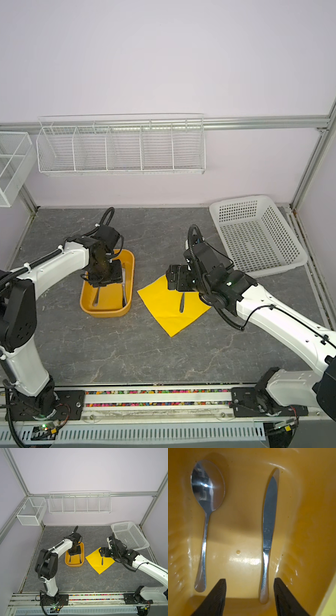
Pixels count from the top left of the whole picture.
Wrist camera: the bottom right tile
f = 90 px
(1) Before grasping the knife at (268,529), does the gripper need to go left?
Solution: Nope
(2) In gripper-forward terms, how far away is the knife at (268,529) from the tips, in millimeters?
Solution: Roughly 53 millimeters
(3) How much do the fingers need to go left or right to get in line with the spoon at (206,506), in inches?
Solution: Left: 1.8 inches
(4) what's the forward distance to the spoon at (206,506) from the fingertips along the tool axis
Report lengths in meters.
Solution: Roughly 0.048 meters
